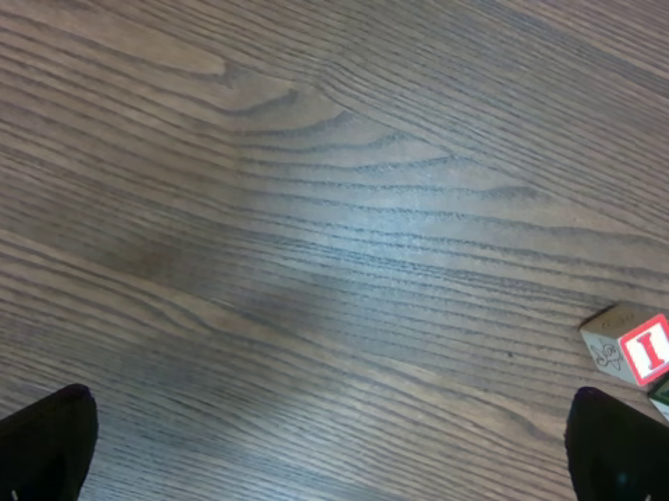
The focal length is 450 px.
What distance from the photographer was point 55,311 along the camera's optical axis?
0.226m

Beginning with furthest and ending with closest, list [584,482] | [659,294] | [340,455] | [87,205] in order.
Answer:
[659,294] > [340,455] > [87,205] > [584,482]

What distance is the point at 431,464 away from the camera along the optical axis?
258mm

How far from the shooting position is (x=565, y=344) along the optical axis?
268mm

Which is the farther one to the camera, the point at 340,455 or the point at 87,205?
the point at 340,455

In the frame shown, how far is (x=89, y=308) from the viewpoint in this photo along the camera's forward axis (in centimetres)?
22.9

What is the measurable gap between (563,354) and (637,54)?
18.3 cm

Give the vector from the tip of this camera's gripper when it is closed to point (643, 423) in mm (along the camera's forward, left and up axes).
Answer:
(-20, -54, 5)

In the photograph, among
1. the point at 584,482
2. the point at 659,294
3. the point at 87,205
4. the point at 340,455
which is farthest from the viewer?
the point at 659,294

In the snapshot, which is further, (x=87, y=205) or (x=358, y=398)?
(x=358, y=398)

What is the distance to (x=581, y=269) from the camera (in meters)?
0.268

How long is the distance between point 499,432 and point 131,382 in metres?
0.207

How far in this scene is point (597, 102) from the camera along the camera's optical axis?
26.7 cm

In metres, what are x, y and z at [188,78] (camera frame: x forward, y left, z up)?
(0.234, 0.076, 0.090)

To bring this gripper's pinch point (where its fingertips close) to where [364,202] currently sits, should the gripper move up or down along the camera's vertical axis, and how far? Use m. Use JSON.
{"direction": "up", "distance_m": 0.060}

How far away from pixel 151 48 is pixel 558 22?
0.747 ft

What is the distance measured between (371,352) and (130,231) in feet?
0.471

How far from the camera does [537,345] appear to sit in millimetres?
265

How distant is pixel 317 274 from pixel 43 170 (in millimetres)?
149

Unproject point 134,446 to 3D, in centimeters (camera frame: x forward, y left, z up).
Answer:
(23.4, 10.5, -10.3)

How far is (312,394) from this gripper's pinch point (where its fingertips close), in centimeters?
15.8

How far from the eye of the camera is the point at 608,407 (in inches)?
3.19

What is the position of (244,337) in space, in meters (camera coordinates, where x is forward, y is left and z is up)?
(0.241, 0.048, -0.047)

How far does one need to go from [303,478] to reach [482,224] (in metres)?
0.173

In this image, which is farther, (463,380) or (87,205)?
(463,380)

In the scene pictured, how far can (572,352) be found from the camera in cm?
26.8

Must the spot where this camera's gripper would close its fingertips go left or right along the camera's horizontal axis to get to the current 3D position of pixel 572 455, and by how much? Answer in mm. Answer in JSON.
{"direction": "right", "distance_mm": 49}
